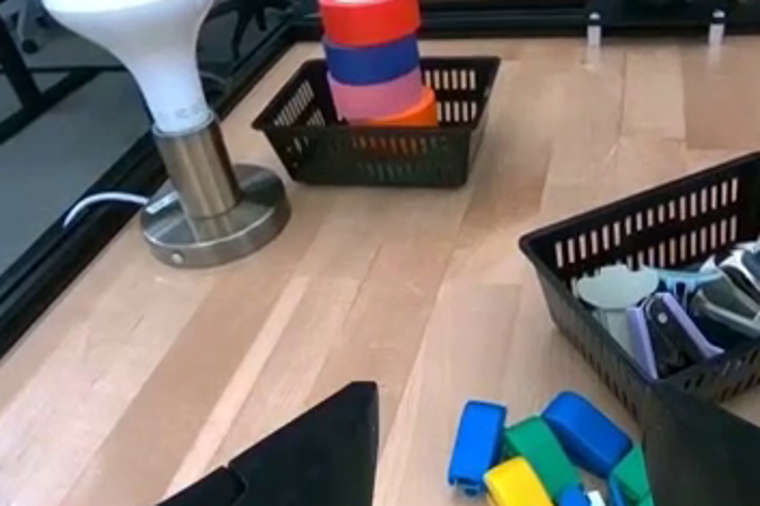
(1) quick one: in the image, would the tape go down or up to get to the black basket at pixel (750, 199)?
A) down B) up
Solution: A) down
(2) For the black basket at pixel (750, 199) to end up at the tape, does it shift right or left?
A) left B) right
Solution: A) left
